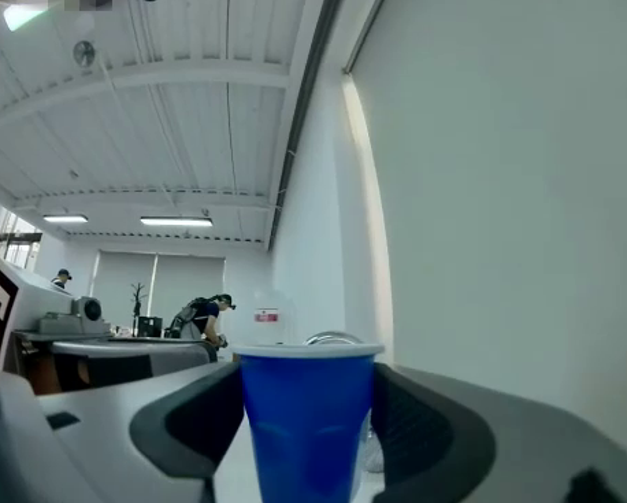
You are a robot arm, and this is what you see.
Query: What is the direct line distance between the blue plastic cup located at [307, 429] and the spot at pixel [433, 272] in m? Reply in plain English.
Result: The actual distance between the blue plastic cup located at [307, 429] and the spot at pixel [433, 272] is close to 0.53 metres.
Query: The blue plastic cup located at [307, 429] or the spot at pixel [125, 274]: which one is farther away from the camera? Reply in plain English.
Result: Out of the blue plastic cup located at [307, 429] and the spot at pixel [125, 274], the one further from the camera is the spot at pixel [125, 274].
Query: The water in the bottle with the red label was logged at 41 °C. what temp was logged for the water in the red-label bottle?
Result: It was logged at 41 °C.
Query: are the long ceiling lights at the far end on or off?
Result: They are on.
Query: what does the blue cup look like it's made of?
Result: Thin plastic
Query: which is deeper the spot at pixel [467, 185] or the spot at pixel [286, 207]
Reply in plain English.
Result: As for the spot at pixel [467, 185] and the spot at pixel [286, 207], the farther away is the spot at pixel [286, 207].
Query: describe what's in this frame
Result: A gripper's dark fingers are around a blue cup with a white rim in a white high-ceilinged room, with people working in the background.
